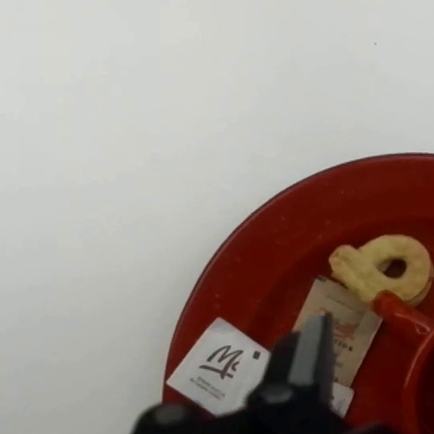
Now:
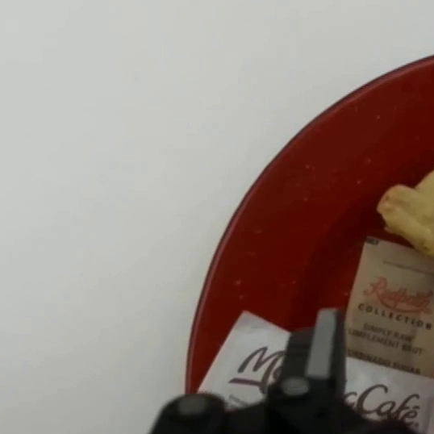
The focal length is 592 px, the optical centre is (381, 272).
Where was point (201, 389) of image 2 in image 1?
[176, 372]
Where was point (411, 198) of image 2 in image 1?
[354, 257]
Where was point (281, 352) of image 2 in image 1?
[240, 352]
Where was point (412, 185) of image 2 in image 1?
[356, 247]
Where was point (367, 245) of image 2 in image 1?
[317, 281]
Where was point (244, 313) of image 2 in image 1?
[218, 318]
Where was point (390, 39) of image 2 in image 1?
[362, 124]
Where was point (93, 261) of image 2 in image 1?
[103, 253]
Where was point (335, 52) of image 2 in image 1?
[319, 125]
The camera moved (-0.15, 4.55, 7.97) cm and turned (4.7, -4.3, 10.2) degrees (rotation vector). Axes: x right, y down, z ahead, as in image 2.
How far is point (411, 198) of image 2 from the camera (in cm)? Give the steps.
In image 1: (354, 257)
Lens distortion: small
Without the rotation = (354, 257) rotated by (-4.7, 4.3, -10.2) degrees = (400, 306)
Shift in y = 306 − 198 = 108 px
Pixels from centre = 306 − 272 = 34 px
Depth = (focal length × move down − pixels from centre × move ahead) / shift = (592 × 4.55 − 34 × 7.97) / 108 = (2693.6 − 270.98) / 108 = 2422.62 / 108 = 22.4 cm
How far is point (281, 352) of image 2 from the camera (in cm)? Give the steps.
In image 1: (240, 352)
Lens distortion: small
Without the rotation = (240, 352) rotated by (-4.7, 4.3, -10.2) degrees = (305, 420)
Shift in y = 420 − 352 = 68 px
Pixels from centre = 420 − 272 = 148 px
Depth = (focal length × move down − pixels from centre × move ahead) / shift = (592 × 4.55 − 148 × 7.97) / 68 = (2693.6 − 1179.56) / 68 = 1514.04 / 68 = 22.3 cm
